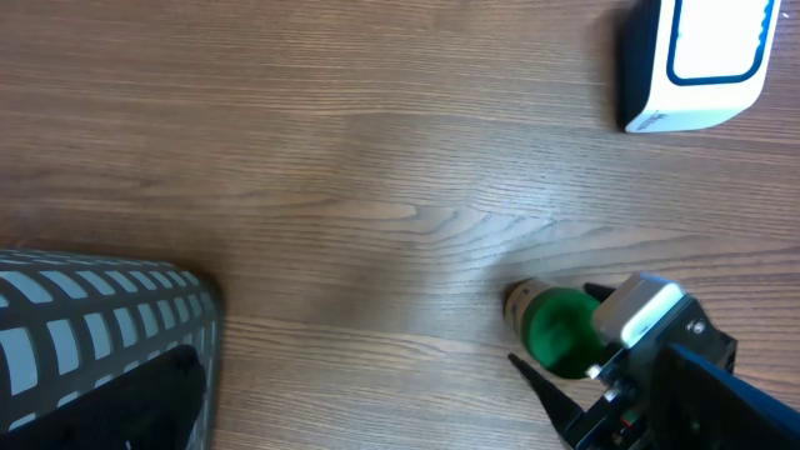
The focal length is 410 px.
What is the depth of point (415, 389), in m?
0.385
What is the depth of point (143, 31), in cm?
40.2
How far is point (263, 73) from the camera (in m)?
0.397
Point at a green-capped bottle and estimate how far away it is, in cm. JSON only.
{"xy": [548, 311], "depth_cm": 29.5}
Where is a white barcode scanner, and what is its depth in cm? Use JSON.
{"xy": [695, 41], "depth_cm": 30.9}
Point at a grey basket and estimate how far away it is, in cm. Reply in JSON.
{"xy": [98, 311], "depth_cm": 20.5}
